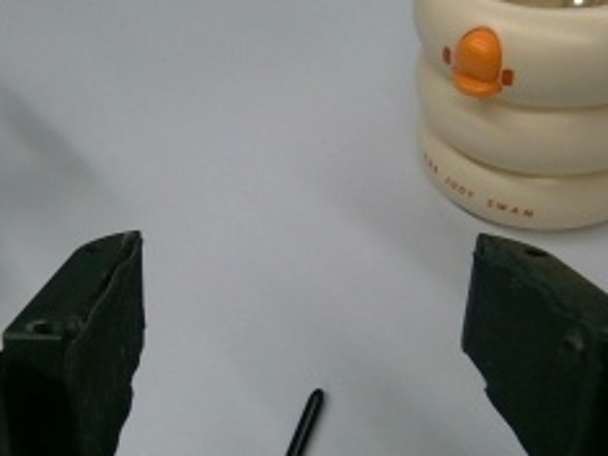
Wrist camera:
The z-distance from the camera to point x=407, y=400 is 21 cm.
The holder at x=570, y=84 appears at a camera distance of 18 cm.
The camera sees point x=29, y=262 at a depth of 29 cm.
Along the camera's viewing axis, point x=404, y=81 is 32 cm out.
